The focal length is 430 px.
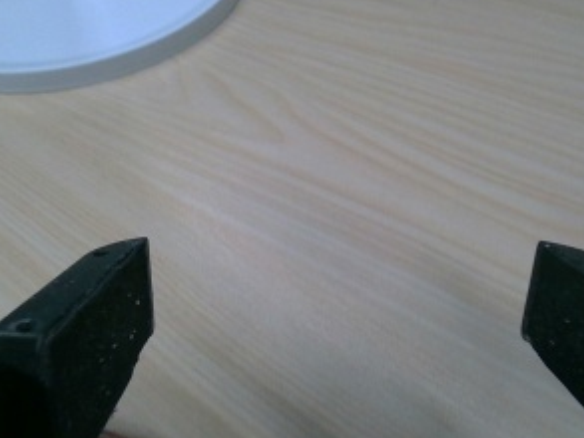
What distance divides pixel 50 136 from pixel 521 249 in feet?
0.681

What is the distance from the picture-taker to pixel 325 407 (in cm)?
12.7

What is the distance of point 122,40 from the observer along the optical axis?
230mm

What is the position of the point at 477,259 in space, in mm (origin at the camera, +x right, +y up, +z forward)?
(66, -15, 154)

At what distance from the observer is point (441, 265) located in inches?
6.03

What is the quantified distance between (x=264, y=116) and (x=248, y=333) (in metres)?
0.107

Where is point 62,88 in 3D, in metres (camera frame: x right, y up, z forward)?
(-0.118, 0.067, 0.223)

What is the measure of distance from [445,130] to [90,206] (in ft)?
0.512

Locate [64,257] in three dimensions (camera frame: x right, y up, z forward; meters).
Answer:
(-0.085, -0.015, 0.162)

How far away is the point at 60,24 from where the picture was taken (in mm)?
243

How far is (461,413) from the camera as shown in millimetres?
124

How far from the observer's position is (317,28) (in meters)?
0.248

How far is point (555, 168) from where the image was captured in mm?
178

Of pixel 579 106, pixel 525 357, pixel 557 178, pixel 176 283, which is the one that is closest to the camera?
pixel 525 357

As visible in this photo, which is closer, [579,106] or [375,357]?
[375,357]

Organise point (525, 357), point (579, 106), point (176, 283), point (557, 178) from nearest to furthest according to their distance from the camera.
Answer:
point (525, 357), point (176, 283), point (557, 178), point (579, 106)

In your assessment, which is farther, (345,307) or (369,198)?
(369,198)

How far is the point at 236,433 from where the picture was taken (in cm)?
12.3

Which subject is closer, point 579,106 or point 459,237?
point 459,237

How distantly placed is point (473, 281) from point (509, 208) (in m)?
0.038

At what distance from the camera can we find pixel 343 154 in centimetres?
18.8

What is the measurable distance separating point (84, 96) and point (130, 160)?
0.057 m

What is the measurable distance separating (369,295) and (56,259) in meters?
0.116
